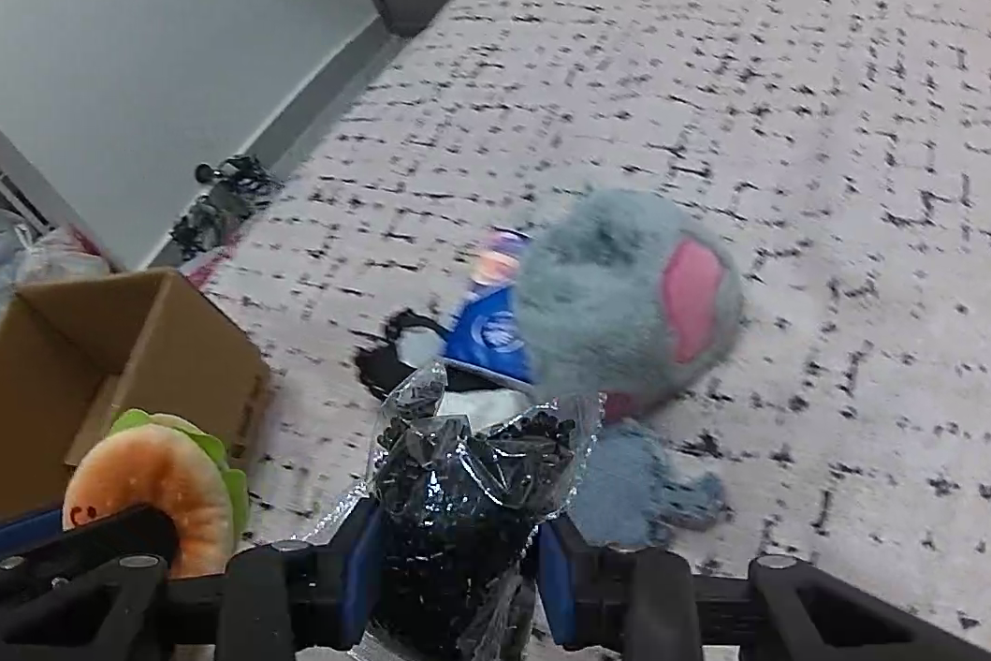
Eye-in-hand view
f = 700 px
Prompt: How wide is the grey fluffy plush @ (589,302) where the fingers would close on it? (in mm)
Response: That'd be about 94 mm.

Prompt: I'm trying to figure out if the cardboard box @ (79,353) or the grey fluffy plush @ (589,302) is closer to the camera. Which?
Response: Should be the grey fluffy plush.

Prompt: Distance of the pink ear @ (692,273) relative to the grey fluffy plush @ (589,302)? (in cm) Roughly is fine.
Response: Around 4 cm.

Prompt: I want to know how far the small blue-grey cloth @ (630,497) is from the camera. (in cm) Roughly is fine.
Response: Estimated at 24 cm.

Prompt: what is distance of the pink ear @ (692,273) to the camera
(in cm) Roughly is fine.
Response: About 25 cm from the camera.

